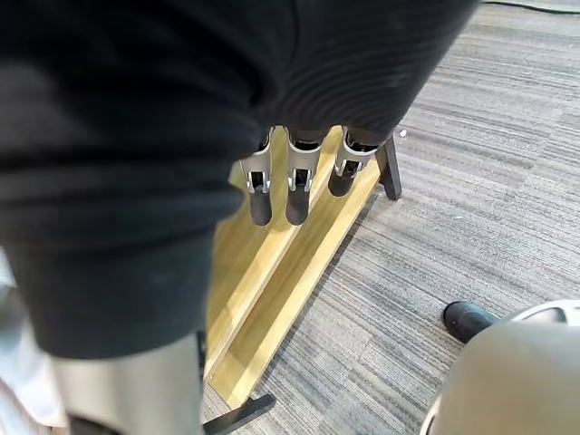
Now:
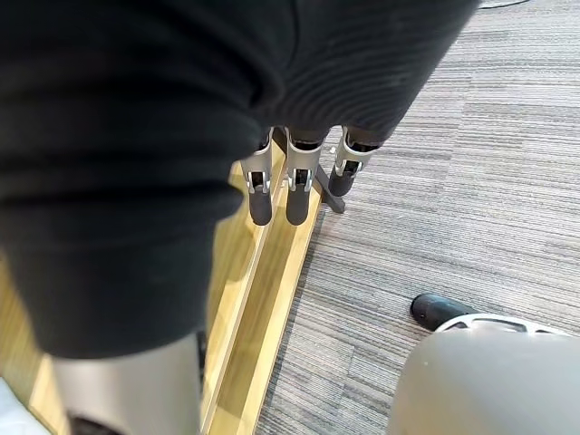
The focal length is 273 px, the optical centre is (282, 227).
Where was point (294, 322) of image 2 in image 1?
[317, 296]
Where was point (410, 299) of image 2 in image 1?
[444, 303]
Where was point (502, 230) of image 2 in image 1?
[567, 256]
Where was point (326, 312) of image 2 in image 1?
[352, 295]
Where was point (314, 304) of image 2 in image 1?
[341, 285]
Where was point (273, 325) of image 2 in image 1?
[297, 291]
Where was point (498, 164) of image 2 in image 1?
out of view
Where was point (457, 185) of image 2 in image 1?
[530, 197]
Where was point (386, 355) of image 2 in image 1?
[403, 352]
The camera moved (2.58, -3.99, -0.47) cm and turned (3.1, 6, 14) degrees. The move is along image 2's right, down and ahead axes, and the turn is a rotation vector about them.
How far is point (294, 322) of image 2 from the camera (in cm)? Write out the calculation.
Match in image 1: (317, 296)
Lens distortion: small
Without the rotation = (317, 296) rotated by (-3.1, -6, -14) degrees = (306, 304)
Disparity in y = 304 - 322 = -18 px
Pixels from centre = 304 - 227 = 77 px
Depth = (focal length * move down - pixels from centre * move ahead) / disparity = (273 * (-3.99) - 77 * (-0.47)) / (-18) = (-1089.27 - (-36.19)) / (-18) = -1053.08 / (-18) = 58.5 cm
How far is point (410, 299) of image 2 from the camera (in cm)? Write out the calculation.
Match in image 1: (444, 303)
Lens distortion: small
Without the rotation = (444, 303) rotated by (-3.1, -6, -14) degrees = (424, 278)
Disparity in y = 278 - 299 = -21 px
Pixels from centre = 278 - 227 = 51 px
Depth = (focal length * move down - pixels from centre * move ahead) / disparity = (273 * (-3.99) - 51 * (-0.47)) / (-21) = (-1089.27 - (-23.97)) / (-21) = -1065.3 / (-21) = 50.7 cm
